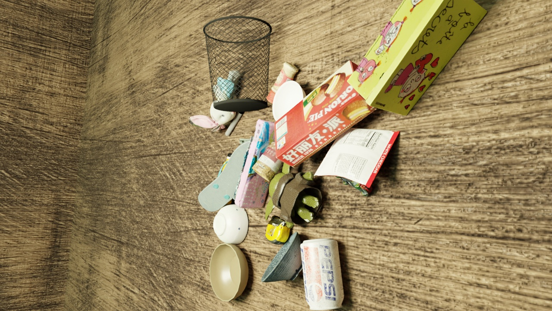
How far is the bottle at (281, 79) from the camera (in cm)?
101.1
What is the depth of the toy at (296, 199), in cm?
90.8
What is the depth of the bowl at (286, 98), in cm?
97.2
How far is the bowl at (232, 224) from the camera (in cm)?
111.2
